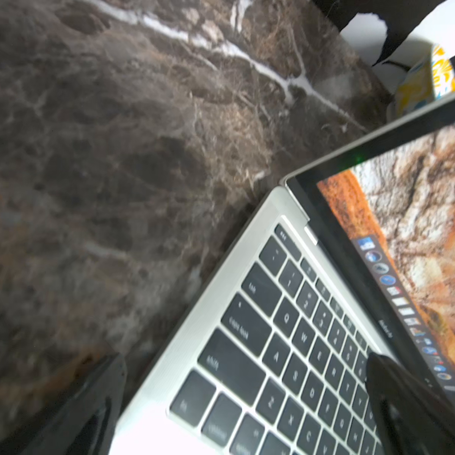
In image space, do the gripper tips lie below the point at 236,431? No.
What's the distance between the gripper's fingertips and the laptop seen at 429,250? 12.5 centimetres in a straight line.
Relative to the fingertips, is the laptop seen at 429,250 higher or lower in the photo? In the photo, the laptop seen at 429,250 appears higher than the fingertips.
